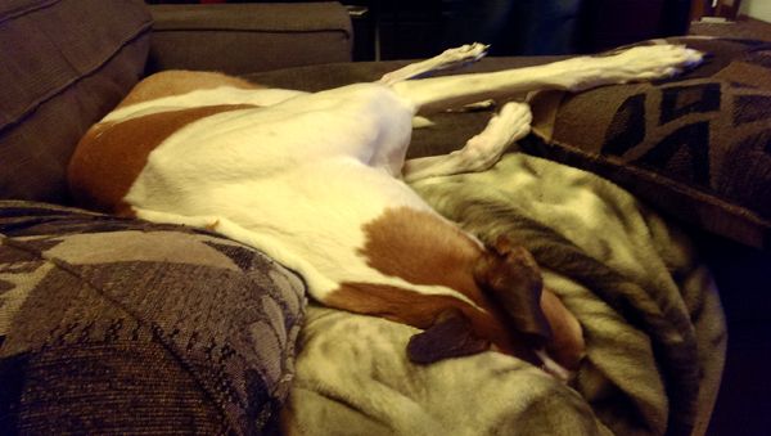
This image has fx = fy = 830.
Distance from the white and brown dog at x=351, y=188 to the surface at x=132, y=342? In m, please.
0.446 metres
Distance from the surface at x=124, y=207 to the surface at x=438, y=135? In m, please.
0.575 metres
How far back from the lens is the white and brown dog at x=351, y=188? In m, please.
1.101 metres
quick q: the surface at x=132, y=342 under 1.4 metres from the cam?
Yes
